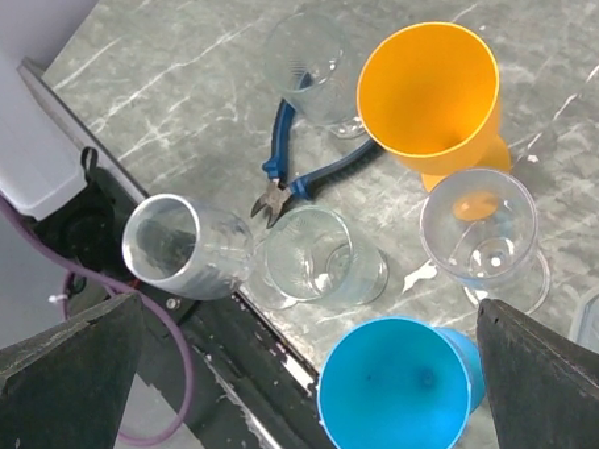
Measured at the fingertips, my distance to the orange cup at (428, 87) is 279 mm.
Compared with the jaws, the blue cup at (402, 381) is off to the right.
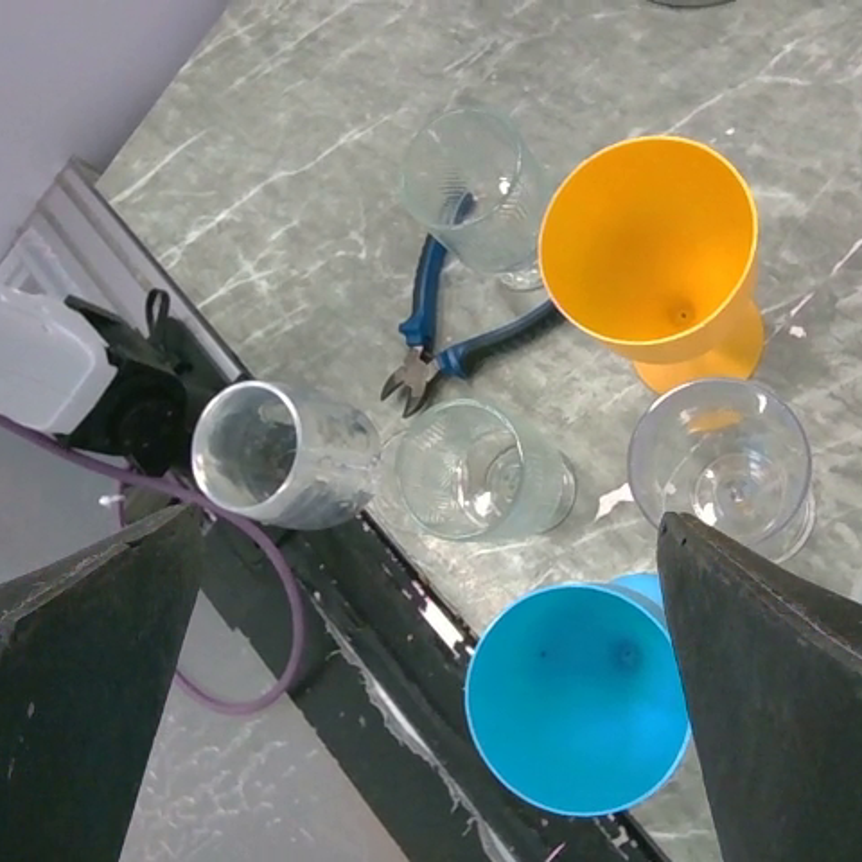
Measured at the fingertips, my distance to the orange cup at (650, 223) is 248 mm.
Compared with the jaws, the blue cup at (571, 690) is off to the right.
